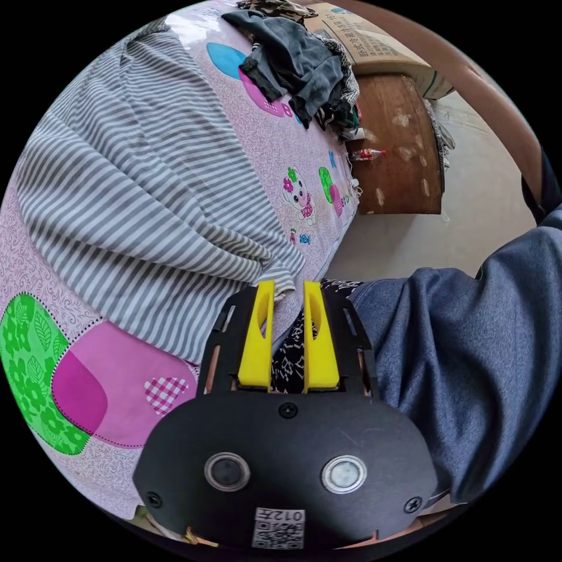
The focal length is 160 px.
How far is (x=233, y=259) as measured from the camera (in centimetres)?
15.8

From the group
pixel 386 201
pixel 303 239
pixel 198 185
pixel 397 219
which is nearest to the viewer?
pixel 198 185

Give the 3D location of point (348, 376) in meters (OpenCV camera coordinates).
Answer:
(0.029, 0.040, 0.062)

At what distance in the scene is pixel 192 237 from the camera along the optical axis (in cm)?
11.9

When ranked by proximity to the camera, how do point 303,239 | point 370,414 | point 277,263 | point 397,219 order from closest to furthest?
point 370,414, point 277,263, point 303,239, point 397,219

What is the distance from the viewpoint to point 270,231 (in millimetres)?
234

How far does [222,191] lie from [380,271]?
7.273 ft

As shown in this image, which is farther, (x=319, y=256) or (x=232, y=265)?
(x=319, y=256)

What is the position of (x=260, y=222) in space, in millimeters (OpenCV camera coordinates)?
(-30, -85, 213)

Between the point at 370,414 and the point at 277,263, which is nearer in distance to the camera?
the point at 370,414

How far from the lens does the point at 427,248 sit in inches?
57.73

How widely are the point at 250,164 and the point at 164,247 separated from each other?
169mm

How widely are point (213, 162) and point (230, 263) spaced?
0.398 feet

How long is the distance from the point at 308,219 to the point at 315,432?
0.378 meters

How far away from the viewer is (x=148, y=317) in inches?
4.33

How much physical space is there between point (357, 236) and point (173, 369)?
2056 millimetres

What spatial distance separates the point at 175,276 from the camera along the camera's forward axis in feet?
0.431

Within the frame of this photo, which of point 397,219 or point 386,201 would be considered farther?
point 397,219

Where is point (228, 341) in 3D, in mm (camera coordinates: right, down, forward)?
(-27, 28, 77)

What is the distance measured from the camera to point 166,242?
0.344 ft

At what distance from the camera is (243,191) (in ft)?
0.620

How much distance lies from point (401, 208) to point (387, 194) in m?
0.147

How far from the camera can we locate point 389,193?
36.00 inches
